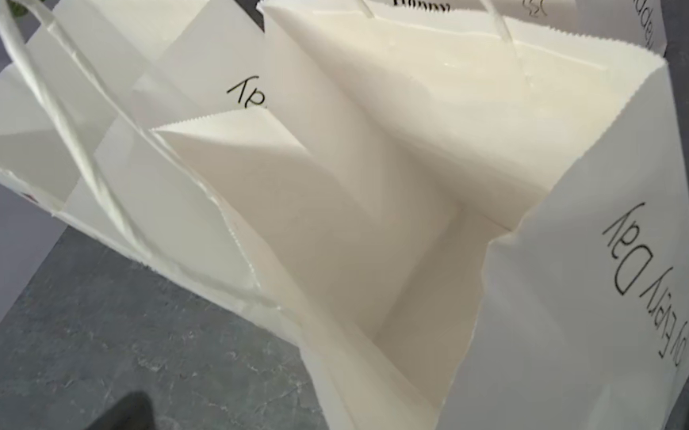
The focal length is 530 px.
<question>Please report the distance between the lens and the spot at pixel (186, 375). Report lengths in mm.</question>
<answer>562 millimetres</answer>
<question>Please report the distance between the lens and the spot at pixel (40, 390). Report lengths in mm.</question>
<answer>665 millimetres</answer>
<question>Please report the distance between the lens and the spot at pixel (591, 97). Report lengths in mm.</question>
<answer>183 millimetres</answer>
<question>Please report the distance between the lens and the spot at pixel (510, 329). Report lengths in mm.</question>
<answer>162 millimetres</answer>
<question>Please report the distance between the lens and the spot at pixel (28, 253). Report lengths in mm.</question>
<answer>814 millimetres</answer>
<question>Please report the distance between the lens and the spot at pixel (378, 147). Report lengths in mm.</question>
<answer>376 millimetres</answer>
